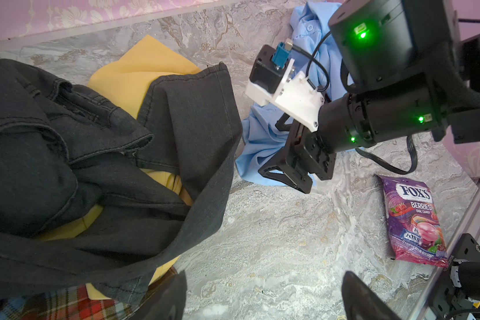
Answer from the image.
Q1. Along the approach direction, how far is the black garment at (x=62, y=135) past the fingertips? I need it in mm. No need to be exact.
A1. 133 millimetres

Q2. how do i move the hand so it points straight at the plaid cloth at (x=52, y=319), left/right and up/down
I need it in mm. No need to be exact.
A2. 191 millimetres left and 105 millimetres down

Q3. What's the sideways correction so the jaws line up with the yellow cloth at (x=122, y=80)? I need it in mm. No need to be exact.
A3. 194 millimetres left

Q4. Give me the in-plane correction for aiming the gripper at the black garment at (x=62, y=135). I need it in mm. No need to be exact.
A4. 203 millimetres left and 29 millimetres up

Q5. How far in the gripper's pointing direction does the yellow cloth at (x=122, y=80) lie beyond the fingertips? I need it in mm. No need to be exact.
A5. 237 millimetres

Q6. Vertically, in the gripper's view, how far is the yellow cloth at (x=122, y=80) from the jaws' center line? I need it in mm. No need to be exact.
A6. 71 millimetres up

